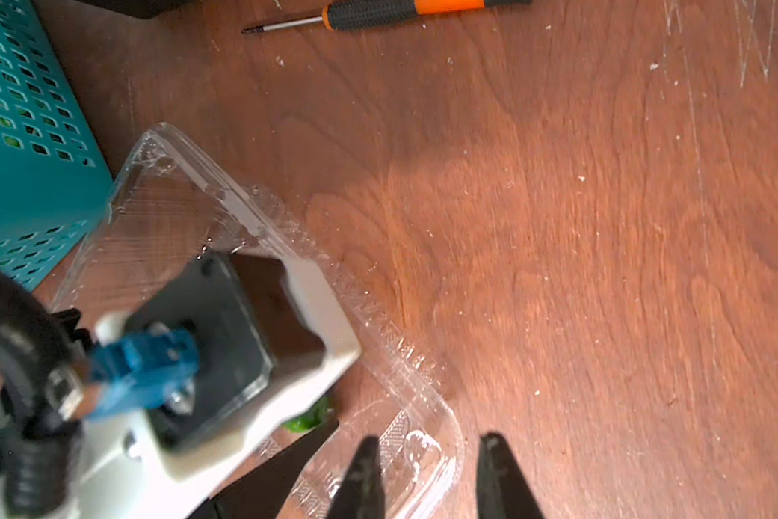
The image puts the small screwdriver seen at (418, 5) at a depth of 8 in.
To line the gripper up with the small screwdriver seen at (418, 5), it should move 0 in left and 2 in up.
